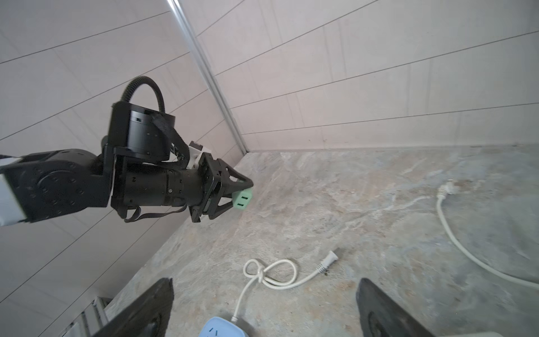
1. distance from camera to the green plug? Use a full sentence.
The z-distance from the camera to the green plug is 325 millimetres.
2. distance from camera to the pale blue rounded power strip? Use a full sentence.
The z-distance from the camera to the pale blue rounded power strip is 343 millimetres.
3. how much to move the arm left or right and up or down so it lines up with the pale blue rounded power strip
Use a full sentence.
Lining up the fingers on the pale blue rounded power strip means moving them 83 millimetres left and 282 millimetres down.
